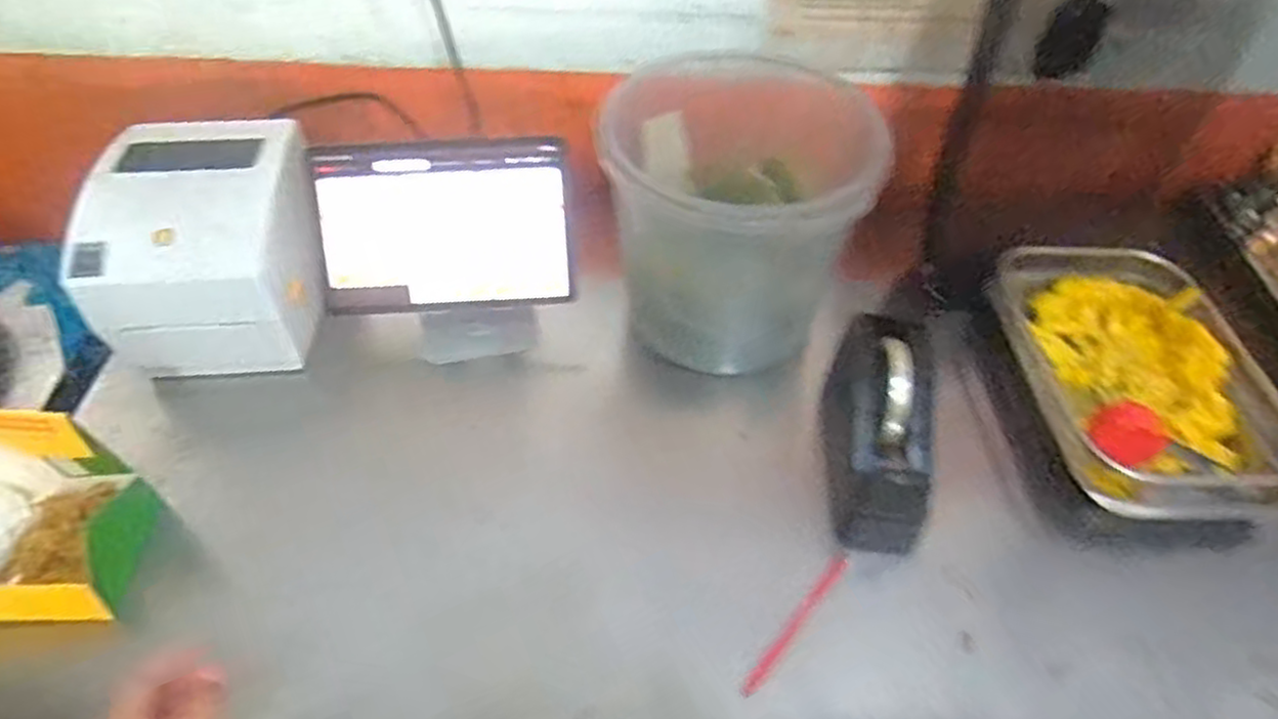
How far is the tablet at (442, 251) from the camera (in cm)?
77.3
